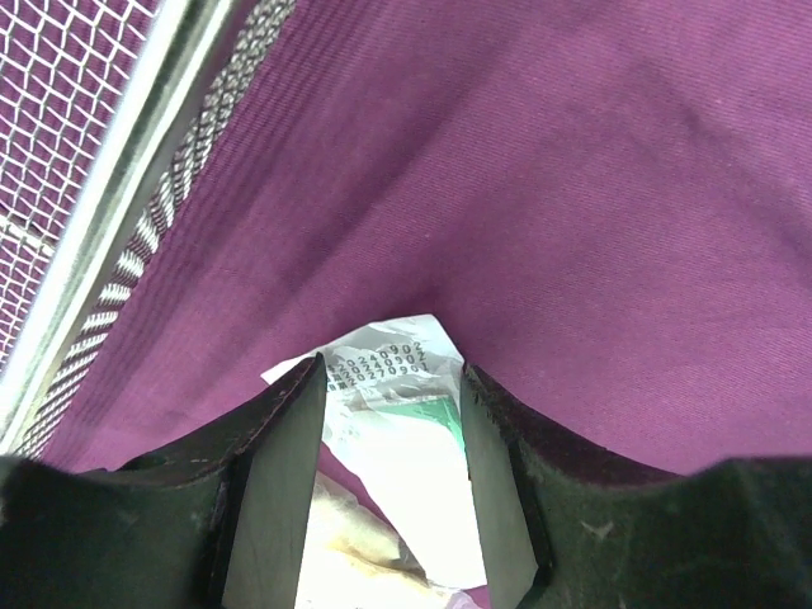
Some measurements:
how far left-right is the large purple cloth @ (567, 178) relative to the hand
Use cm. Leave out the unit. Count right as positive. 4.1
